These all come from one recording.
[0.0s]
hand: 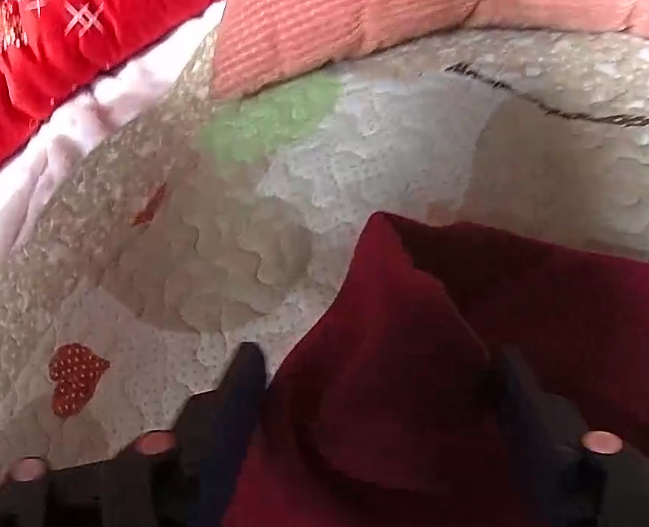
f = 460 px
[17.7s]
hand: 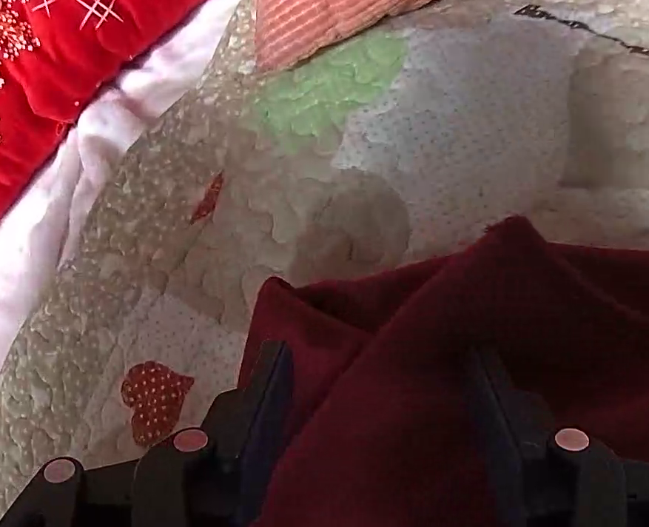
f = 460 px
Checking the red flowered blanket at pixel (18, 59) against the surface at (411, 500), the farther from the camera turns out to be the red flowered blanket at pixel (18, 59).
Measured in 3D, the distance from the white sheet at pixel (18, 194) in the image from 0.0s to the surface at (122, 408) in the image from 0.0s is 10.1 in.
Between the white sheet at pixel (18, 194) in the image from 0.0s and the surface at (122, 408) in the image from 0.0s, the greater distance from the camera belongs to the white sheet at pixel (18, 194) in the image from 0.0s.
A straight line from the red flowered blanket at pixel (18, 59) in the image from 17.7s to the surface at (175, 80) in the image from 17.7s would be 5.4 in long.
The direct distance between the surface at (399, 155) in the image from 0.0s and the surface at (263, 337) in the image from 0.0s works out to 4.4 in.
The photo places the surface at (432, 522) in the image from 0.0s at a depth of 4.9 in.
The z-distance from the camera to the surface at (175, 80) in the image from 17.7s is 13.2 in.
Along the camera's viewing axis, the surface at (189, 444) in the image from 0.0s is 3.1 in out.
